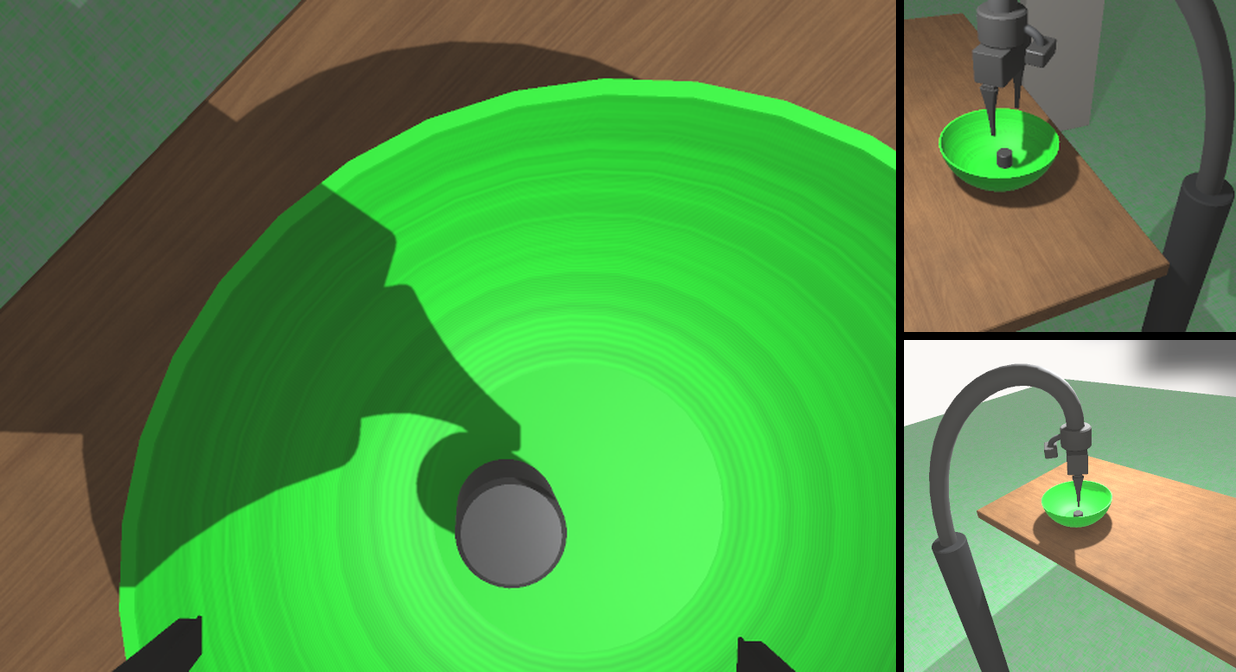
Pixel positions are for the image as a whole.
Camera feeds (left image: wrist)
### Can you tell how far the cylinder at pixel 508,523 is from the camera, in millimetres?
Approximately 184 mm

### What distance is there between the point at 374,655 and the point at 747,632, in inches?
Approximately 4.0 in

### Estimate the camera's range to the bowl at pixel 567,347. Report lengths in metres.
Approximately 0.208 m

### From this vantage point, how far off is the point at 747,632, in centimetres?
Approximately 20.5 cm

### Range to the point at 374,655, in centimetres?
Approximately 20.1 cm

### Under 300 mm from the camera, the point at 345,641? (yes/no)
Yes

